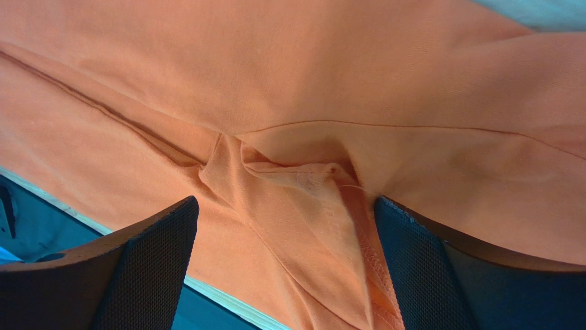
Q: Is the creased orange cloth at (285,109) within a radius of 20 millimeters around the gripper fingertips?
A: no
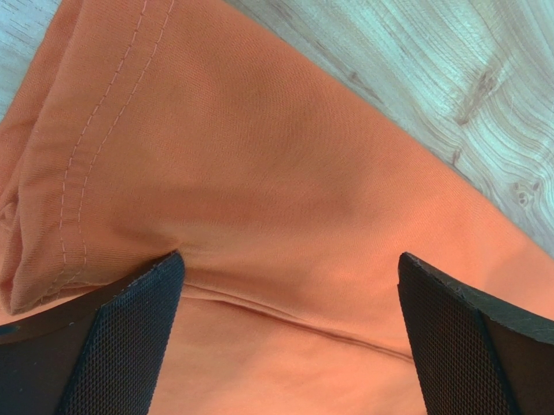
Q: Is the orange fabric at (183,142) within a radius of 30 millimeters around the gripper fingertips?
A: no
